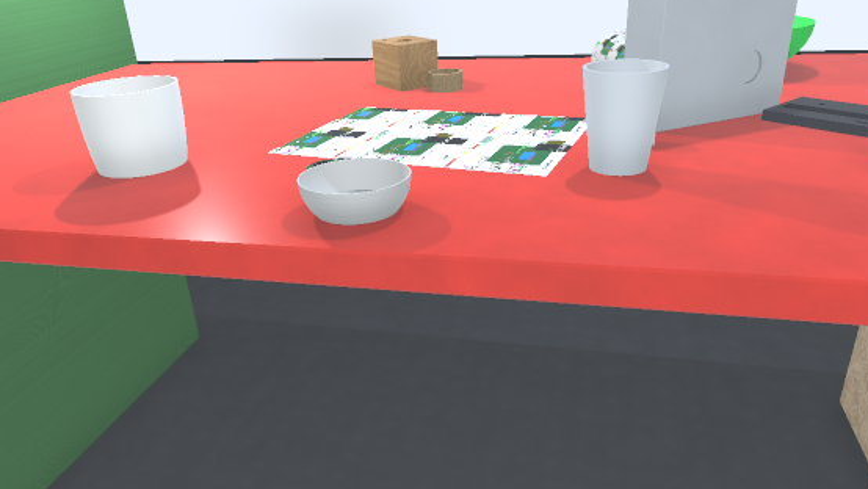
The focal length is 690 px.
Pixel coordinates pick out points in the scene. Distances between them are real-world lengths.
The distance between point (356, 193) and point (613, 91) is 9.0 inches.
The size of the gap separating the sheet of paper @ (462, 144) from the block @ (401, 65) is 3.7 inches.
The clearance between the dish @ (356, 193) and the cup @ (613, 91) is 6.5 inches.
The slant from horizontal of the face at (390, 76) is 90°.
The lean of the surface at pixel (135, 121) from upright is 2°.
